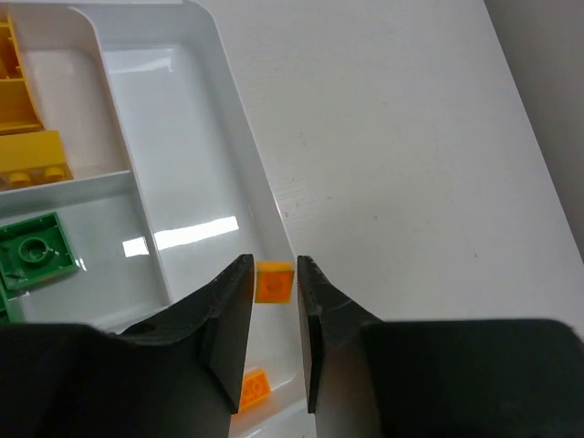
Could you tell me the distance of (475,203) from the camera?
37.4 centimetres

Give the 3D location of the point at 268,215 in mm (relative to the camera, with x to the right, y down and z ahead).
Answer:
(-17, -6, 240)

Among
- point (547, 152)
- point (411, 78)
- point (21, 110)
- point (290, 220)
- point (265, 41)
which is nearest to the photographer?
point (21, 110)

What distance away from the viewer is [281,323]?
25.6 centimetres

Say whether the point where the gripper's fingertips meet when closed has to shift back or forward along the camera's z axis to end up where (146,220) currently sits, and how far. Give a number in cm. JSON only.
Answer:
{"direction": "forward", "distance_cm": 5.0}

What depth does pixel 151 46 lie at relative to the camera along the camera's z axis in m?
0.255

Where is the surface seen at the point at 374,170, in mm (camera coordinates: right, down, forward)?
(73, -49, 324)

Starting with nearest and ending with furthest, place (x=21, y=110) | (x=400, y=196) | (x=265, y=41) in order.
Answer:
(x=21, y=110), (x=265, y=41), (x=400, y=196)

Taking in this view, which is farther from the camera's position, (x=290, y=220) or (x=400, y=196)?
(x=400, y=196)

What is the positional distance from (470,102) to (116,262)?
1.305ft

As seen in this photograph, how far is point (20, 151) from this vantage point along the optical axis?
182 millimetres

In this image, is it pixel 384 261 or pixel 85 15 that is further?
pixel 384 261

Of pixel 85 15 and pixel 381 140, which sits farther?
pixel 381 140

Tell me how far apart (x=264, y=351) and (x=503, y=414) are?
0.233m

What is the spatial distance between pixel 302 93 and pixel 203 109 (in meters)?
0.091

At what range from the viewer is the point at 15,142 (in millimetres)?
182

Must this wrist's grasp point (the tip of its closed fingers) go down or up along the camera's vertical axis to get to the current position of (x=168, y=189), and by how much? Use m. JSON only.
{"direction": "up", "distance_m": 0.040}

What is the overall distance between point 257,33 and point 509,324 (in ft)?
1.056

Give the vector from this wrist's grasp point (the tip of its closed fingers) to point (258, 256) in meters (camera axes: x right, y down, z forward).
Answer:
(-0.020, 0.007, 0.109)

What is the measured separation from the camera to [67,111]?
223mm

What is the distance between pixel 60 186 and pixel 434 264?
299 millimetres

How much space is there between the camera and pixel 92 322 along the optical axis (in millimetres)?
207

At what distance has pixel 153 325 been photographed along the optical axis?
3.02 inches

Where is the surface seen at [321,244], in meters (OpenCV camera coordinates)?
(0.022, 0.016, 0.286)

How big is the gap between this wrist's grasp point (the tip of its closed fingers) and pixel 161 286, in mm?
105

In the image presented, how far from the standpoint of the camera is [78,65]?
23.1 cm

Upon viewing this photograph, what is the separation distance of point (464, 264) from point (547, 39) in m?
0.326
